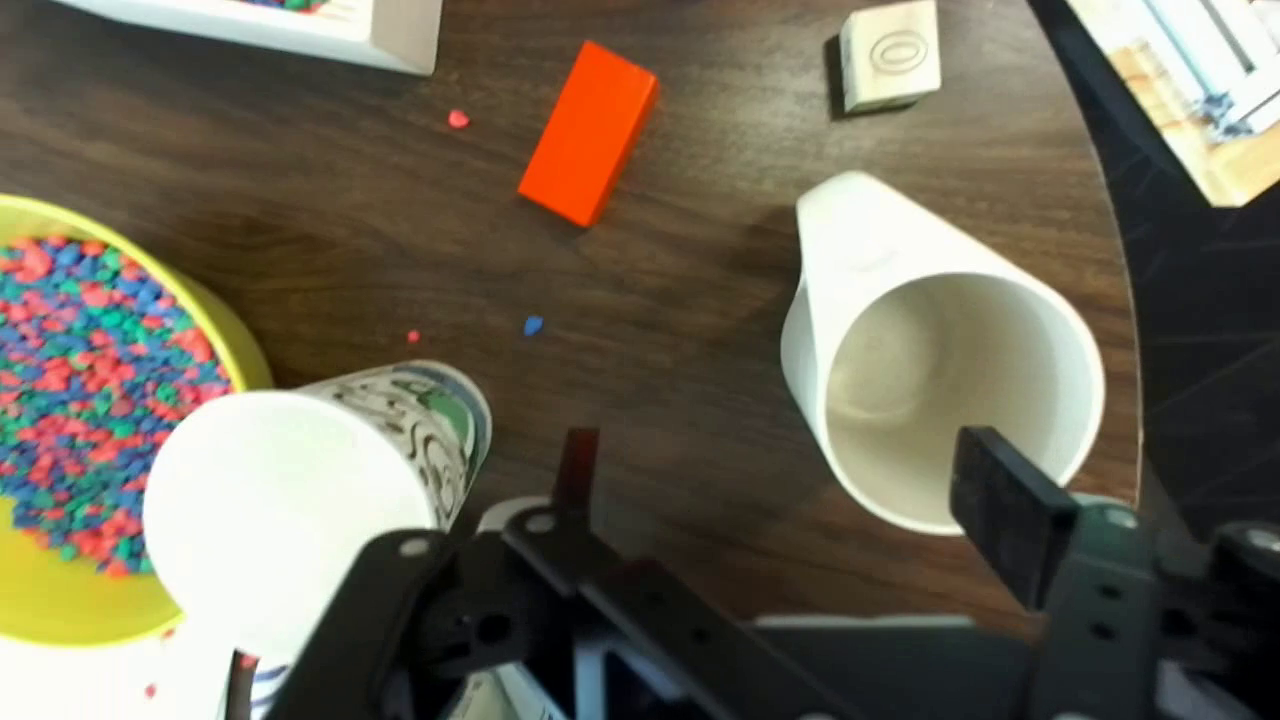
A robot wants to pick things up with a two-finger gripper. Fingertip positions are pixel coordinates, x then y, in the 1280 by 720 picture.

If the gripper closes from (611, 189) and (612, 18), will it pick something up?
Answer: No

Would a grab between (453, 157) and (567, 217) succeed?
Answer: No

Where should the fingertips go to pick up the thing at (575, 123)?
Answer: [[536, 111], [653, 172]]

